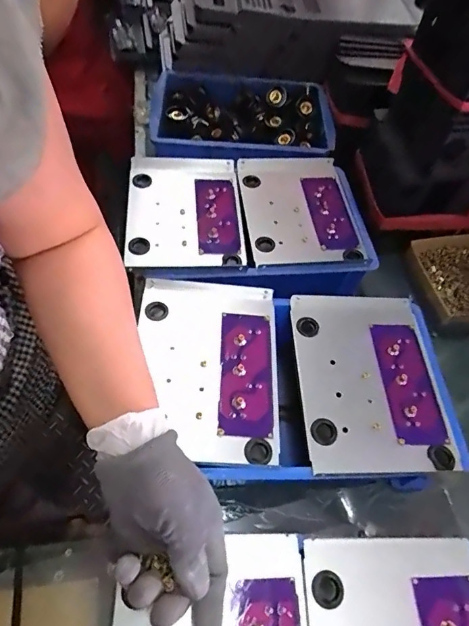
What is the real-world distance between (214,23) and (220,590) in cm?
82.0

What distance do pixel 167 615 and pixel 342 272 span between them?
0.402 metres

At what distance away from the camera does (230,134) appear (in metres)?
0.758

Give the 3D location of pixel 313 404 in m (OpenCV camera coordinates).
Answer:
(0.079, 0.092, 0.437)

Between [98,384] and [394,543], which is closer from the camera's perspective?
[98,384]

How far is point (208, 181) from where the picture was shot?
60.6 cm

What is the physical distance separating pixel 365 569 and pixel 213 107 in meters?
0.718

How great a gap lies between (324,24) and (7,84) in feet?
2.150

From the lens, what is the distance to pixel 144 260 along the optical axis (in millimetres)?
524

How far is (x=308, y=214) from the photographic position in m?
0.592

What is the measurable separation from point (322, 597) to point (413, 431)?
175 mm

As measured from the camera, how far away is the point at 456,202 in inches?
22.97

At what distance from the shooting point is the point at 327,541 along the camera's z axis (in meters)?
0.367

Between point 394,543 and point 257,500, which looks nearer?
point 394,543

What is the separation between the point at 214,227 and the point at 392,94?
30.9 cm

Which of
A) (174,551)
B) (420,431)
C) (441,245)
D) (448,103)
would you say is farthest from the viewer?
(441,245)

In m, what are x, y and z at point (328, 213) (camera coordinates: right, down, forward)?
(0.128, -0.136, 0.593)

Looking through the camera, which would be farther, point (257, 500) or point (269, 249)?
point (269, 249)

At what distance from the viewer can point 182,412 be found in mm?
419

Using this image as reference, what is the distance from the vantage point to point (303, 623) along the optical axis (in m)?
0.339

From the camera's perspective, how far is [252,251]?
21.65 inches

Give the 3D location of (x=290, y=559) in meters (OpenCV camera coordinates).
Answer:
(0.047, 0.204, 0.360)

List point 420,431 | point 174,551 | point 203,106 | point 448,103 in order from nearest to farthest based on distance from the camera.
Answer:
point 174,551 < point 420,431 < point 448,103 < point 203,106
